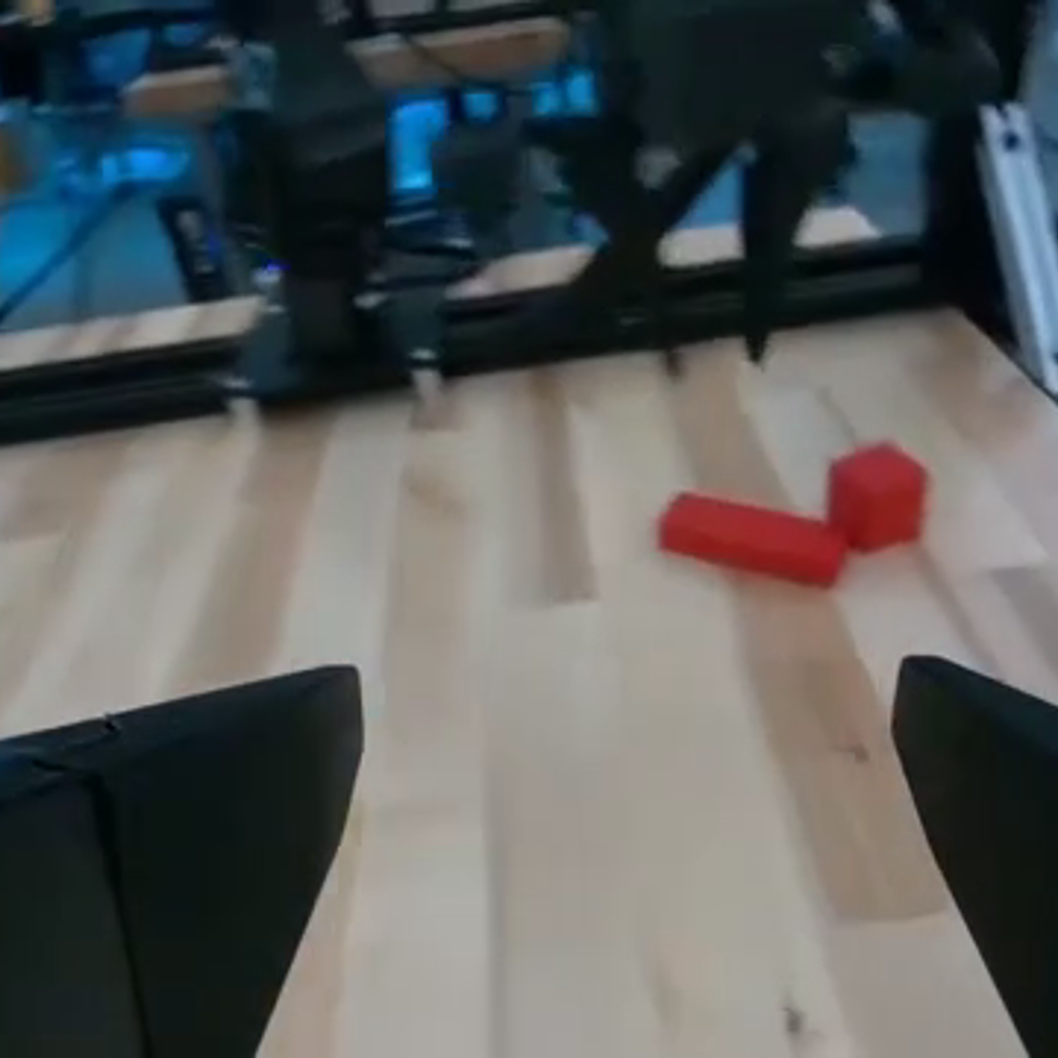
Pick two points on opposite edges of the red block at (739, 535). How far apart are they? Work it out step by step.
True size ≈ 7.3 cm
Opposite edges: (663, 519), (841, 558)
Size in pixels = √((841 − 663)² + (558 − 519)²) = 182 px
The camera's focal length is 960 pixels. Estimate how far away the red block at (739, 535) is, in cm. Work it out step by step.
Depth = focal length × true size / size in pixels = 960 × 7.3 / 182 = 38.5 cm
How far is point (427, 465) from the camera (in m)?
0.486
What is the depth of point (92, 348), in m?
0.657
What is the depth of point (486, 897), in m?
0.281
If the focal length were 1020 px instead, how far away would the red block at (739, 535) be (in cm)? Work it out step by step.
Depth = focal length × true size / size in pixels = 1020 × 7.3 / 182 = 40.9 cm
